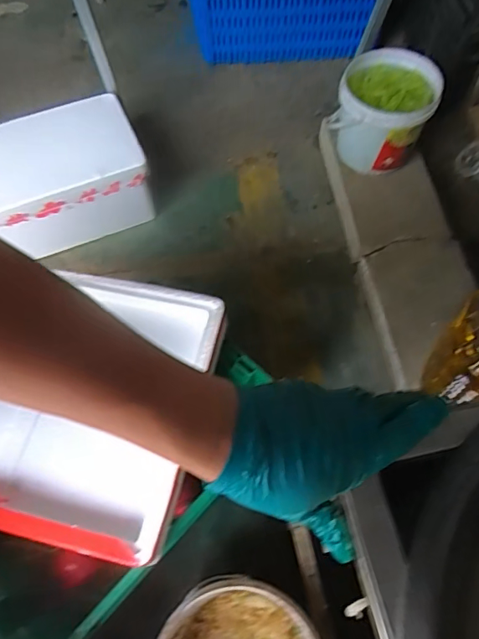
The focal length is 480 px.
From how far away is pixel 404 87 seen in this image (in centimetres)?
103.4

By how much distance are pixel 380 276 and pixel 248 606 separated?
29.47 inches

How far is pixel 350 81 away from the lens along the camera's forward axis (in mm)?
1071

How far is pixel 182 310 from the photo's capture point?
86.3 cm

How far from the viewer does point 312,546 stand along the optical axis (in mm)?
830

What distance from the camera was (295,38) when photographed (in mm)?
1330

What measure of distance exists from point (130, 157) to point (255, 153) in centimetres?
35.1

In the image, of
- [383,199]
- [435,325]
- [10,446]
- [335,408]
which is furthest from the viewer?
[383,199]

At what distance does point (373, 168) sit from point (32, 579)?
1.114m

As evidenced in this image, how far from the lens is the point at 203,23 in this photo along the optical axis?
1338 millimetres

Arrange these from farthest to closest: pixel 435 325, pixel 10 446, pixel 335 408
1. pixel 435 325
2. pixel 10 446
3. pixel 335 408

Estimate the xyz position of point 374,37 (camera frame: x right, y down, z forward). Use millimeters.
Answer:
(338, -704, 1201)

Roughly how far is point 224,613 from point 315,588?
0.610 ft

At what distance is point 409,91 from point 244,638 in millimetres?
1129

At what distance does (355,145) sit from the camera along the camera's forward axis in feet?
3.613

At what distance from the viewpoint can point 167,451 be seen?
273 millimetres

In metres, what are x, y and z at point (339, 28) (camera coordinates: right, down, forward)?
(0.263, -0.766, 1.265)

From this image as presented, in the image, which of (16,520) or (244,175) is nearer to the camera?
(16,520)

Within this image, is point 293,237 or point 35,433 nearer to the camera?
point 35,433

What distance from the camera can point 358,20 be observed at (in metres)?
1.233

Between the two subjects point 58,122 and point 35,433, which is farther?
point 58,122

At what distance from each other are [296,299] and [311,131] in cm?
51.6

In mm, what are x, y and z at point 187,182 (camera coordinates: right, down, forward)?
(-151, -402, 1411)
